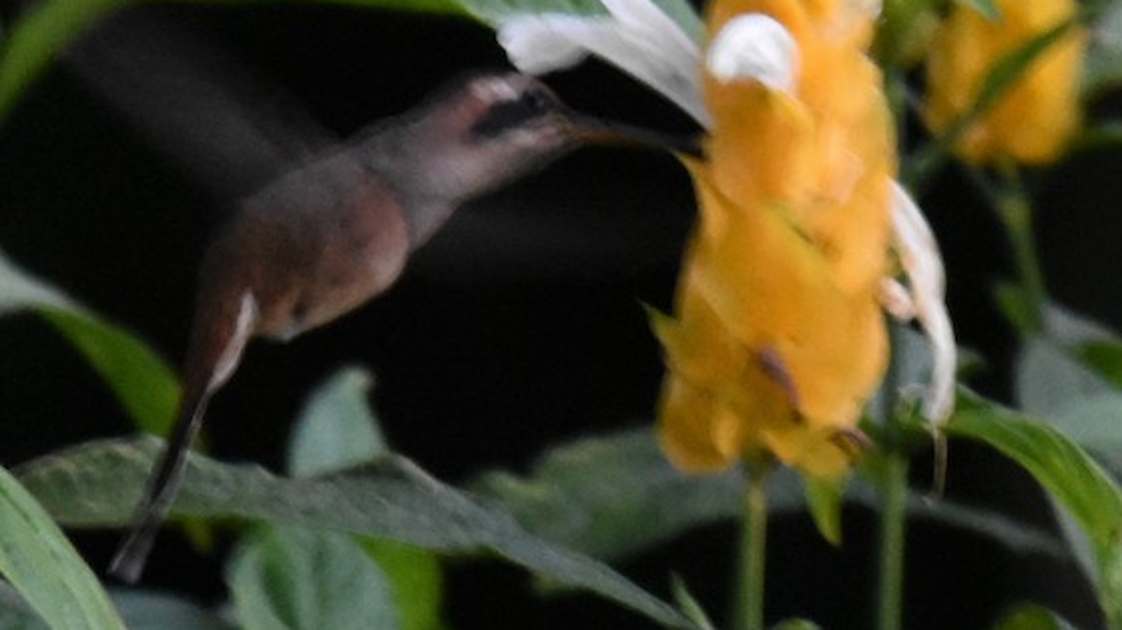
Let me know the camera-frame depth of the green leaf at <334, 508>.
80.7cm
